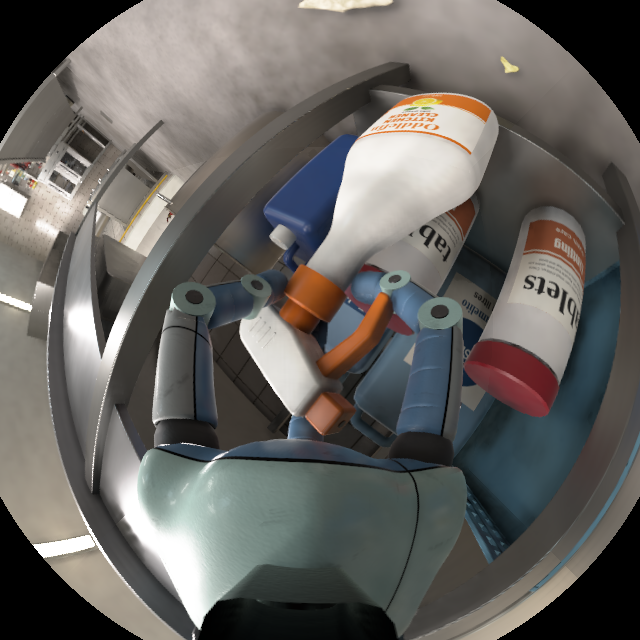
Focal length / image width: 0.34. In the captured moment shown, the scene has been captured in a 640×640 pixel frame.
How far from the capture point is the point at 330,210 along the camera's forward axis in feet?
1.121

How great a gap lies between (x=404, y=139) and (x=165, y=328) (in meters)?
0.155

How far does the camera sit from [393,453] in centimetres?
4.9

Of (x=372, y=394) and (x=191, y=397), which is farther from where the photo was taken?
(x=372, y=394)

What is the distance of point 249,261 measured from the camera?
49.2 cm

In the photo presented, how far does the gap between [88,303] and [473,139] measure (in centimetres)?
52.4

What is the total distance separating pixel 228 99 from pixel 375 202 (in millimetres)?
788

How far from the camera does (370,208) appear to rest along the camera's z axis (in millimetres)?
103

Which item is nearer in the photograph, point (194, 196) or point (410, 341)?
point (194, 196)

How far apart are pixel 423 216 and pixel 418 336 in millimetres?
75

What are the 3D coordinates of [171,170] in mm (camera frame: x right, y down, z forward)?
(-1691, -1703, 1692)

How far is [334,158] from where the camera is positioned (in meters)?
0.359

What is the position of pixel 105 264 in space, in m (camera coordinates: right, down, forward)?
(-0.747, -0.193, 0.489)

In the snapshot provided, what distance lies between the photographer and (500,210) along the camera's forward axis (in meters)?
0.199

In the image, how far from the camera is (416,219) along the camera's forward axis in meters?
0.106

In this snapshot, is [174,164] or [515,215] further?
[174,164]

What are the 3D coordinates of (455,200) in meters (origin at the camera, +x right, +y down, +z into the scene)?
(0.080, -0.071, 0.100)

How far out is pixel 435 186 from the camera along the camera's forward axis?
0.302 ft

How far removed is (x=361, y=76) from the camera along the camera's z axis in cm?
15.0

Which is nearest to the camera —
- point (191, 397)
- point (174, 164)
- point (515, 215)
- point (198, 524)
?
point (198, 524)

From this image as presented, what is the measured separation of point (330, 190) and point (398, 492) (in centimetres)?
40.2

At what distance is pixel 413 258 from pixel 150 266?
0.236 m

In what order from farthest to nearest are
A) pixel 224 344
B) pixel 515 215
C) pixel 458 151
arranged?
pixel 224 344 > pixel 515 215 > pixel 458 151
